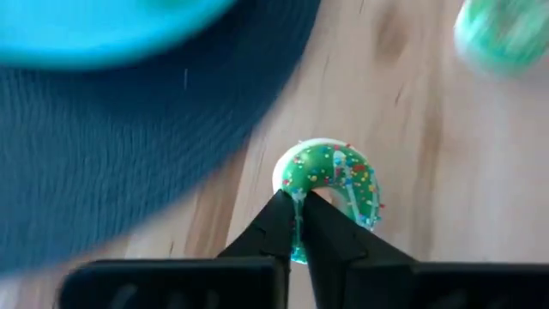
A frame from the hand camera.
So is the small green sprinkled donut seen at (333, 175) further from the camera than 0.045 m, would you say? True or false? true
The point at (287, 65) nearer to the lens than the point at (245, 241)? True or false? false
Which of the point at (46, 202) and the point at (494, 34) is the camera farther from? the point at (494, 34)
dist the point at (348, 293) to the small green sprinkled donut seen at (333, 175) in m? 0.053 m
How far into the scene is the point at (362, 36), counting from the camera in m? 0.166 m
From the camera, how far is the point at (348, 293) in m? 0.060 m
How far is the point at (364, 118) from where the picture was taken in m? 0.155 m
